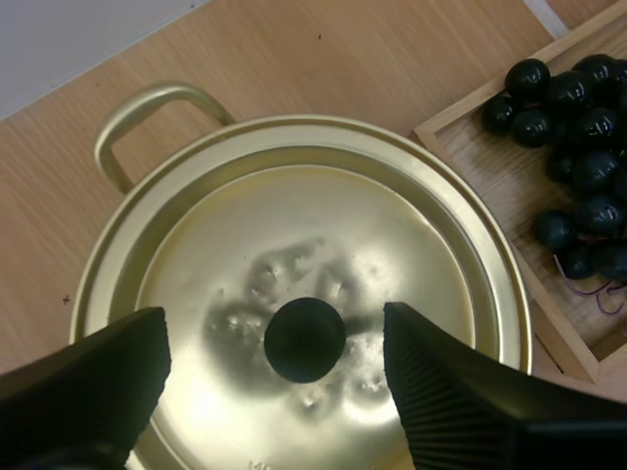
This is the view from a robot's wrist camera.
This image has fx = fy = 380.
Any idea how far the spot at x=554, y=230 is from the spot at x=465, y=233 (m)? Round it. 0.08
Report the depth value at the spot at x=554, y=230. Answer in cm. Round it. 20
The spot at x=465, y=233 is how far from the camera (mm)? 151
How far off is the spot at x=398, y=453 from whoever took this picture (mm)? 139
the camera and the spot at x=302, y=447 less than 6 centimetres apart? No
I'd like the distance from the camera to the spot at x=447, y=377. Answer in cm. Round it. 7
